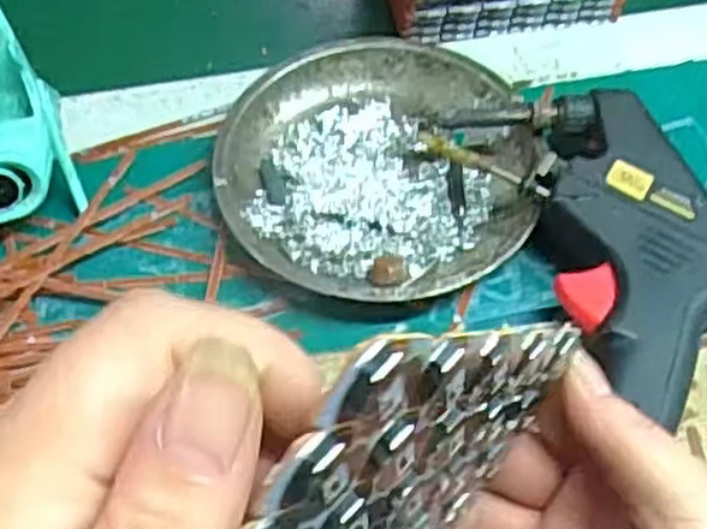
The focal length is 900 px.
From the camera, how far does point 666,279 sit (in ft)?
1.128

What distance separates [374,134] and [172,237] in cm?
10.5

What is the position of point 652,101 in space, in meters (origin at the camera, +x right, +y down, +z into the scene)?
(0.150, -0.082, 0.448)

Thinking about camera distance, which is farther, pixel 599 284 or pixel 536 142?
pixel 536 142

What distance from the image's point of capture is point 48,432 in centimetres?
13.4

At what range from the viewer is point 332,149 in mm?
421

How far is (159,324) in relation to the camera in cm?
14.4

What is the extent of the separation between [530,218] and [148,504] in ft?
0.915

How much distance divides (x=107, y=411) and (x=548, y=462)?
6.94 inches

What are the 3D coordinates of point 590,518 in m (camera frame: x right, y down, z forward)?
(0.070, 0.075, 0.264)

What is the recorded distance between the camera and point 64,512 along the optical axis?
5.17 inches

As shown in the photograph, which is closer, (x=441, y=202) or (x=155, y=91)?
(x=441, y=202)

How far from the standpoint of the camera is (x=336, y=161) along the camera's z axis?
415 mm

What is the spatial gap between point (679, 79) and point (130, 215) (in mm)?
279

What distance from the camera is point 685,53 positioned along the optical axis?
46.2 centimetres

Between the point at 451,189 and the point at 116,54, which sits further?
the point at 116,54

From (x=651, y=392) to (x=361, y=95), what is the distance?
207 millimetres

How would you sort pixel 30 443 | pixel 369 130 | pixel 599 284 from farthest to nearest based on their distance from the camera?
pixel 369 130, pixel 599 284, pixel 30 443

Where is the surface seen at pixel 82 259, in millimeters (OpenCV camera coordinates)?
(-116, -2, 389)

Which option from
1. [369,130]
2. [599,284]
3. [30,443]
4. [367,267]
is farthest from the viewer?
[369,130]

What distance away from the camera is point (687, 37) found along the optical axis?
468mm

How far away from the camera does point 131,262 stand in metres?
0.393
